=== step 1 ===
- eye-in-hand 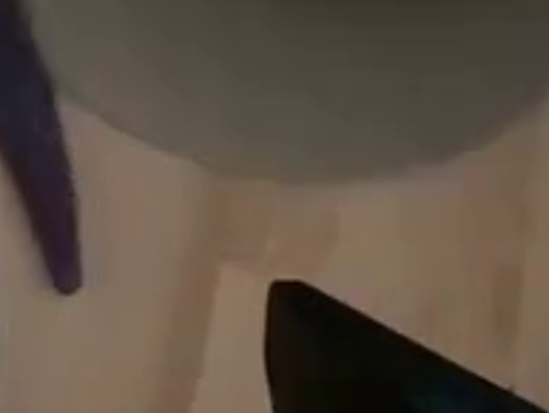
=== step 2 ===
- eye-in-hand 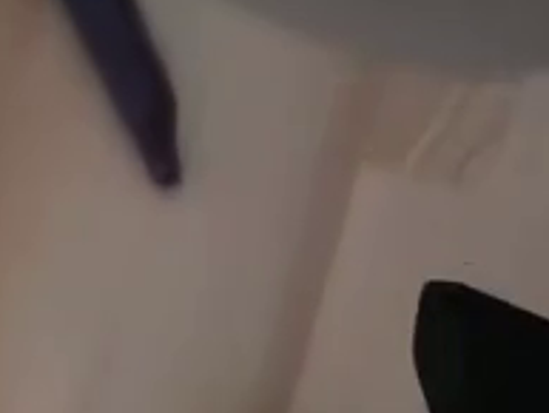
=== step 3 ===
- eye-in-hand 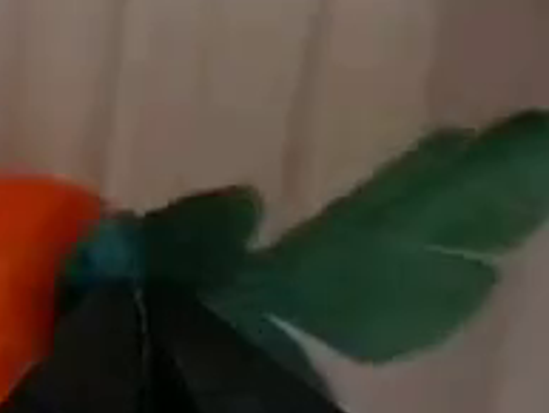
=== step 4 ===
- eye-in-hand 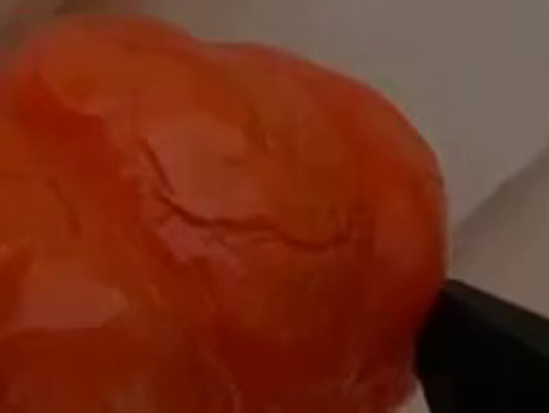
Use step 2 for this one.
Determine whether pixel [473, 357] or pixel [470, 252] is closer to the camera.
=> pixel [473, 357]
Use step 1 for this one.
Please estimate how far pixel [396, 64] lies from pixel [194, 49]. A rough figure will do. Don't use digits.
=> ninety-three millimetres
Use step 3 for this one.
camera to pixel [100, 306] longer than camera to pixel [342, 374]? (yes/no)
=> no
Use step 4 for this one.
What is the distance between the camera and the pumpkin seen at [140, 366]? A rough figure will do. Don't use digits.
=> eighty-six millimetres
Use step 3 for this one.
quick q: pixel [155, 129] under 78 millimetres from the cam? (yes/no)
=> no
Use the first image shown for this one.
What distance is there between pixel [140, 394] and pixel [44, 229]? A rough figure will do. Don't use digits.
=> seventy-three millimetres
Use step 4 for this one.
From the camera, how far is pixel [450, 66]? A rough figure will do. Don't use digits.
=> one hundred sixty millimetres
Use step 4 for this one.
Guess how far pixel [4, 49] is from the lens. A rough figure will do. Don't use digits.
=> one hundred thirty-one millimetres
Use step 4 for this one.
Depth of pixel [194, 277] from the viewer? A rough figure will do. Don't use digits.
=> eighty-nine millimetres
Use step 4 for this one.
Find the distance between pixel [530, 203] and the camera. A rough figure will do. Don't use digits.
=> one hundred seventy-seven millimetres
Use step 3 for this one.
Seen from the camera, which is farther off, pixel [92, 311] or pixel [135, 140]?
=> pixel [135, 140]
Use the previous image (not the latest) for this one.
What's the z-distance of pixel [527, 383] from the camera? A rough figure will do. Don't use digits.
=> two hundred four millimetres
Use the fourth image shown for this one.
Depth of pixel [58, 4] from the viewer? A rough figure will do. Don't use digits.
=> one hundred thirty-one millimetres
